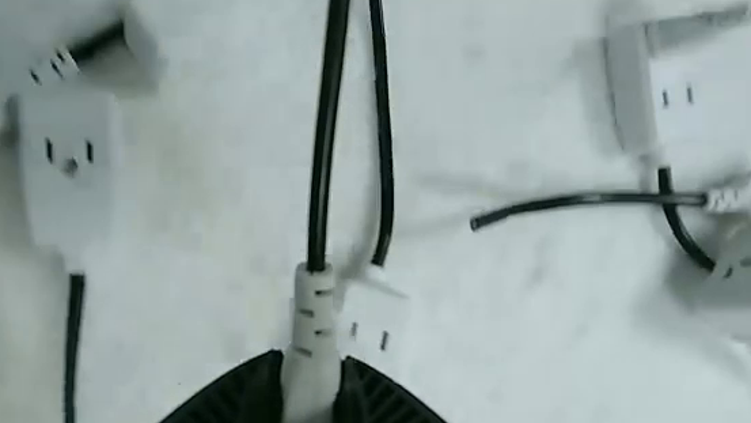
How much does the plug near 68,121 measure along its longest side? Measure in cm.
Approximately 6.6 cm.
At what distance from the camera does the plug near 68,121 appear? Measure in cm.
It's about 20.3 cm away.
